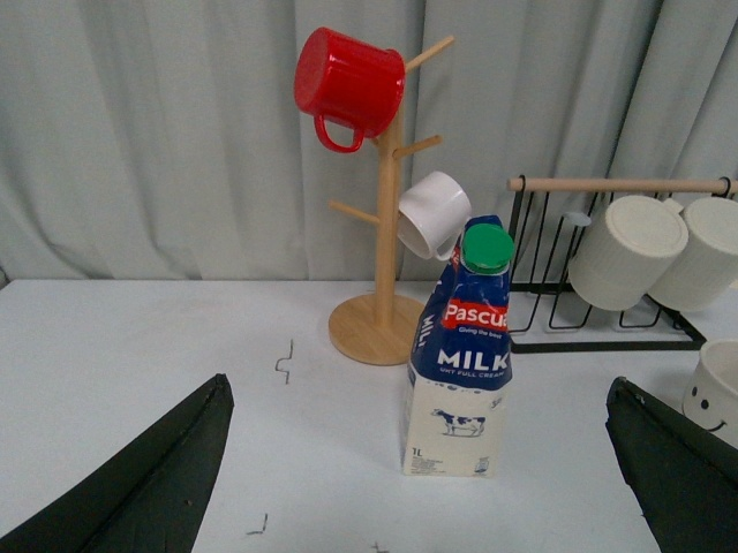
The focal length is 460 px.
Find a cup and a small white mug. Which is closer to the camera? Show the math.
Cup: at (349, 81), depth ≈ 34.7 cm
Small white mug: at (637, 239), depth ≈ 41.6 cm
Compare the depths: 34.7 < 41.6
Closer: cup
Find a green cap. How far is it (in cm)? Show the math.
Position in the image: (488, 247)
Endpoints: (461, 248), (513, 248)
Span in pixels = 513 - 461 = 52 px
Real span ≈ 3.0 cm
Depth = focal length · real span / span in pixels = 460 · 3.0 / 52 = 26.5 cm
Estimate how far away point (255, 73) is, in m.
0.458
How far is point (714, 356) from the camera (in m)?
0.402
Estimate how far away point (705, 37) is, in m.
0.460
